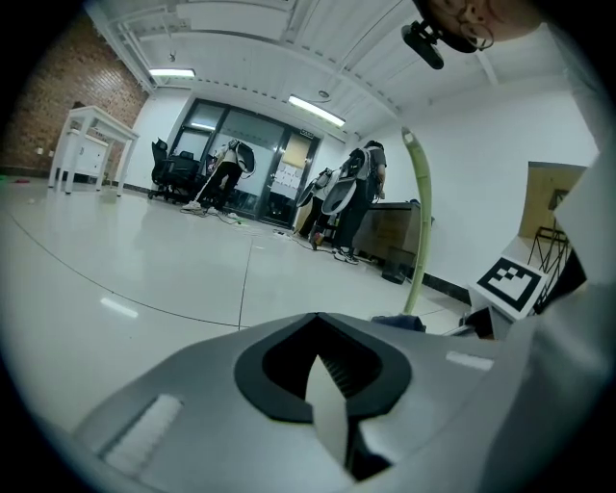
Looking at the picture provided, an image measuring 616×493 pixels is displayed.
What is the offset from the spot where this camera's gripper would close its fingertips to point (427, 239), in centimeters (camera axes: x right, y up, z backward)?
(17.0, 6.2, -7.9)

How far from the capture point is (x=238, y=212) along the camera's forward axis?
3098mm

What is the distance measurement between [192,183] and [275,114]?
98.16 inches

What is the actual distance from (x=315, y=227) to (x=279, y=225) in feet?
5.645

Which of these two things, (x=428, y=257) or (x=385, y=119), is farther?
(x=385, y=119)

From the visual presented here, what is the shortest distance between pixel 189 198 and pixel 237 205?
1.108m

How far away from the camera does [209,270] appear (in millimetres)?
391

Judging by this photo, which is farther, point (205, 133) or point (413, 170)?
point (205, 133)

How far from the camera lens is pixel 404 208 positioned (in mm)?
1275

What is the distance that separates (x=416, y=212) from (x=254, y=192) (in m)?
3.169

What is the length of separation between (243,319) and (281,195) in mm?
3428

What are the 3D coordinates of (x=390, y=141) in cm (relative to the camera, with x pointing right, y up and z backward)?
(142.6, 188.8, -212.9)

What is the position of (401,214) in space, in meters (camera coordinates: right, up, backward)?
(0.892, 0.302, -1.295)

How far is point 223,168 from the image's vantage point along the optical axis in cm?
163.6

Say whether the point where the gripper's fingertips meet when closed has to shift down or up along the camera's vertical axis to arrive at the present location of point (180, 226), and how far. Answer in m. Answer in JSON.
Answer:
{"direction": "up", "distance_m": 0.166}

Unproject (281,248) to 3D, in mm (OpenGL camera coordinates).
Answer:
(-218, -31, -1034)

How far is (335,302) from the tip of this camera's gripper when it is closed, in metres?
0.382

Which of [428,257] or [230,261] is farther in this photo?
[428,257]

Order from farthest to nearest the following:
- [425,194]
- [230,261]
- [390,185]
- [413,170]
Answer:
[390,185] → [413,170] → [230,261] → [425,194]

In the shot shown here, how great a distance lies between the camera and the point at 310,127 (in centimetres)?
302.4

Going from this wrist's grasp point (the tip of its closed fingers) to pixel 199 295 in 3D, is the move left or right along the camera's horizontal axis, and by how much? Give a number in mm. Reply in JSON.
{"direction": "left", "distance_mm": 259}

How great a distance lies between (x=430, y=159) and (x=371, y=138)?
1759 mm

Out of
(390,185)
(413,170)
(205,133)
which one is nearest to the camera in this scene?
(413,170)

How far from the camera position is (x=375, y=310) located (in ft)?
1.541

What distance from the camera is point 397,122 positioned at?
1993 mm

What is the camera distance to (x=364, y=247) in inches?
66.16

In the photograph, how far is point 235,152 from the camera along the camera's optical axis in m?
1.603
